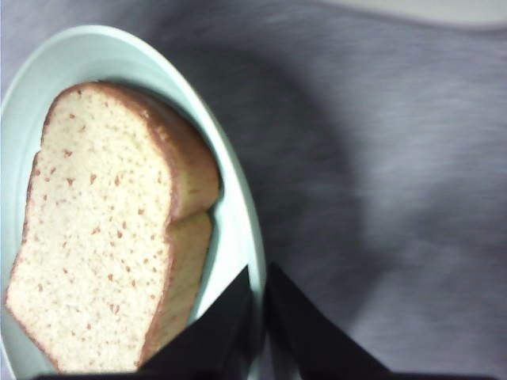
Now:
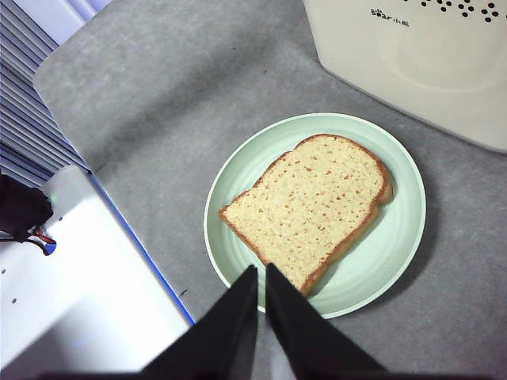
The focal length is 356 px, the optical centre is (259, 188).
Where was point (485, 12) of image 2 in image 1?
out of view
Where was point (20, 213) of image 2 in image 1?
out of view
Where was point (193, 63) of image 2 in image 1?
out of view
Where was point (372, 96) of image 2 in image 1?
out of view
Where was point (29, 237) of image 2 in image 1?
out of view
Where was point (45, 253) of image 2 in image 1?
out of view
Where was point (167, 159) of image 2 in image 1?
out of view
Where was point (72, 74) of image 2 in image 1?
out of view
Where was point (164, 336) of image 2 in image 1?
out of view
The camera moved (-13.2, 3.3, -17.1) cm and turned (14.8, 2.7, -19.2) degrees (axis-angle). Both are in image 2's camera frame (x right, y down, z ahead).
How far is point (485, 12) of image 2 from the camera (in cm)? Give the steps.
Match in image 1: out of view, so can't triangulate
Depth ≈ 20.0 cm
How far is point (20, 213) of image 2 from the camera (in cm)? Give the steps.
Match in image 1: out of view, so can't triangulate
Depth ≈ 43.1 cm
